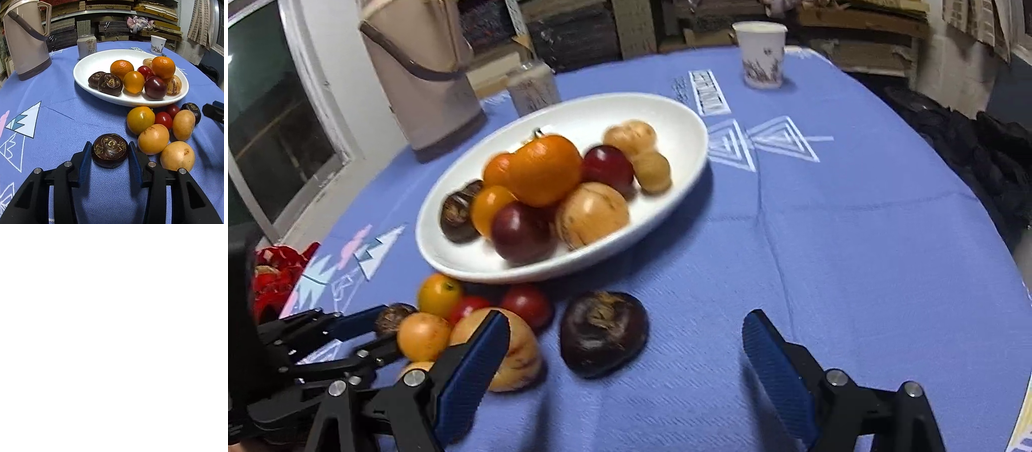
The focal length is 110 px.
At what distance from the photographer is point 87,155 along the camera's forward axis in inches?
3.66

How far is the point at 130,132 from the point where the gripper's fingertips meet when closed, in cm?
3.4

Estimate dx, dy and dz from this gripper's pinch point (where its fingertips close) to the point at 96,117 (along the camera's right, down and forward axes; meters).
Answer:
(-0.022, -0.033, 0.033)

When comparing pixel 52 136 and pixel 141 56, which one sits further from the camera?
pixel 141 56

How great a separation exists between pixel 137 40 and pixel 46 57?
130.1 centimetres

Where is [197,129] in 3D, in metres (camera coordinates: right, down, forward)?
(0.155, 0.029, 0.145)

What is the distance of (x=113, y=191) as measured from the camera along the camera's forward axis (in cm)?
9.3

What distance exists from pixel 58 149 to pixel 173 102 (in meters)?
0.175

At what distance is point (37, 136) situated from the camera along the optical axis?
0.445 ft

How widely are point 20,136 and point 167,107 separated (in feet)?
0.847

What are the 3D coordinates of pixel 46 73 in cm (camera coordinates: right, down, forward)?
(-21.2, -12.7, 28.2)

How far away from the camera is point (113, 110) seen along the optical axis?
170 mm

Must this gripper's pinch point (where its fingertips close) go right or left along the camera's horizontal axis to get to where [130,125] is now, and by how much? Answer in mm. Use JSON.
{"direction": "right", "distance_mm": 25}

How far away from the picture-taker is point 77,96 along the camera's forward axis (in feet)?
0.633

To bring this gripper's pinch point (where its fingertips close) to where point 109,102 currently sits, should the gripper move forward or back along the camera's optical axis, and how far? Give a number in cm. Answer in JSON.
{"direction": "forward", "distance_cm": 5.2}

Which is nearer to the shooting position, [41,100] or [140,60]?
[41,100]

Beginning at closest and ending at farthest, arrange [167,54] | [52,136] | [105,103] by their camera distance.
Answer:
1. [52,136]
2. [105,103]
3. [167,54]

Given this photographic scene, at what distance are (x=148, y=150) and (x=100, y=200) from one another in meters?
0.078

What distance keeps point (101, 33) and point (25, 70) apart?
3.767ft

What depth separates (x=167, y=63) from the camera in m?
0.147

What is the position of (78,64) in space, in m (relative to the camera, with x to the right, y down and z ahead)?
(-0.076, -0.108, 0.217)

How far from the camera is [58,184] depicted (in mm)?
51

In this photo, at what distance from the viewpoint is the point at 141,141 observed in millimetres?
108

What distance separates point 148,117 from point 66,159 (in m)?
0.116

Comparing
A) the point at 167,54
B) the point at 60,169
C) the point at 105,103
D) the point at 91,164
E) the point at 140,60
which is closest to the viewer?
the point at 60,169

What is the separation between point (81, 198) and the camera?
86mm

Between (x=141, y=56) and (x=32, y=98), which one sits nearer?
(x=32, y=98)
